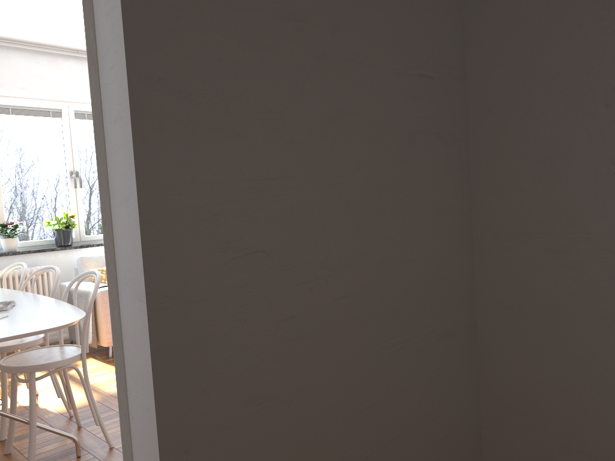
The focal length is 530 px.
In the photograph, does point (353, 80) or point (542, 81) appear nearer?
point (353, 80)

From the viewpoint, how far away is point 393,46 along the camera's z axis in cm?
137

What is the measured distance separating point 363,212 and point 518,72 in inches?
26.0

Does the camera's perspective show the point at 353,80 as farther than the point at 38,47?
No

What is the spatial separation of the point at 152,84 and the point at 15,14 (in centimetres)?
436

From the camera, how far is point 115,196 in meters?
0.94

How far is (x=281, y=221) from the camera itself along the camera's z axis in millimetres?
1106

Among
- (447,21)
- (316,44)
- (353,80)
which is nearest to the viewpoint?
(316,44)

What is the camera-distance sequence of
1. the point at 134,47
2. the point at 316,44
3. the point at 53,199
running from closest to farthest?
the point at 134,47 < the point at 316,44 < the point at 53,199

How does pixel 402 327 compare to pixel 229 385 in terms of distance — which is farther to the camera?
pixel 402 327

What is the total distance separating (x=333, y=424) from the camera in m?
1.22

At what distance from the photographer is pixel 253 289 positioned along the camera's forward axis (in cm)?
105

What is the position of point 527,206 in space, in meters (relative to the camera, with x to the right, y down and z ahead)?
(0.63, -0.10, 1.54)

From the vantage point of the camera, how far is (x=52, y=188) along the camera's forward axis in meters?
5.53

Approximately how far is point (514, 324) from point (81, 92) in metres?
5.19

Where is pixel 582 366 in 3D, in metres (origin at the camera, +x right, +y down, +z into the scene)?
(0.76, 0.35, 1.47)

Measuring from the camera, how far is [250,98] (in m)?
1.05

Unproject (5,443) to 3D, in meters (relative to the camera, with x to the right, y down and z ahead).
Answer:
(-1.66, 1.12, 2.93)

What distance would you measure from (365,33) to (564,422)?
120 cm

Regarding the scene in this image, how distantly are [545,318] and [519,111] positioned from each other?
60 cm

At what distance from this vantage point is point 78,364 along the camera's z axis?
4.45 meters

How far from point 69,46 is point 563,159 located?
5.15 metres

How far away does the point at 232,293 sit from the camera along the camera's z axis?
1017 millimetres
